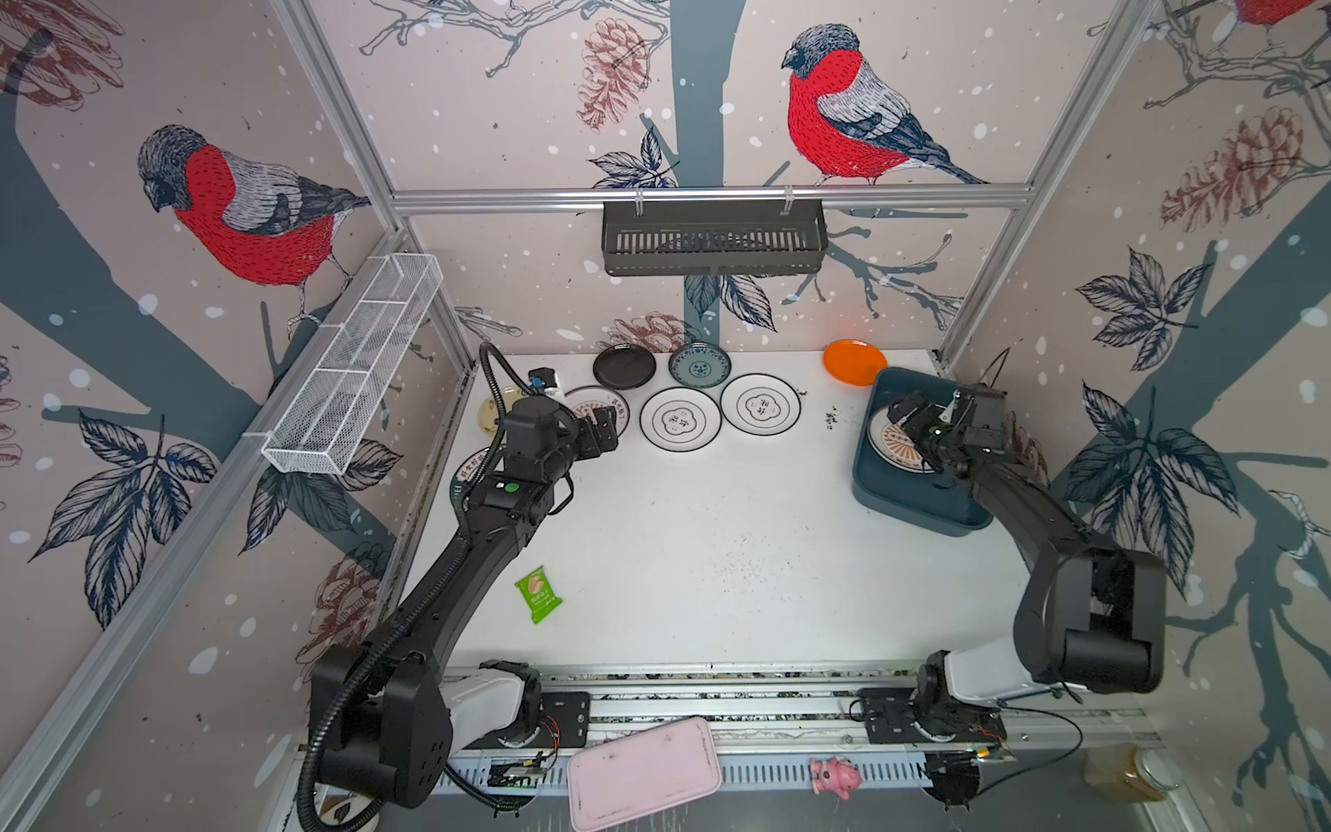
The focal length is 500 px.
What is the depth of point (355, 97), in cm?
81.6
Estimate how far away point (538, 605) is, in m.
0.84
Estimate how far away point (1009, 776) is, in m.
0.70
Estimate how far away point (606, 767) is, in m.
0.69
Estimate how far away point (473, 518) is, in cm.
54.9
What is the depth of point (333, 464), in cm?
65.1
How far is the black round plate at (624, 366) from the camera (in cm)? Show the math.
True span ≈ 14.9 cm
Endpoints: (593, 366), (656, 366)
Span in pixels = 656 - 593 = 63 px
Depth = focal length × true span / span in pixels = 500 × 14.9 / 63 = 118.3 cm
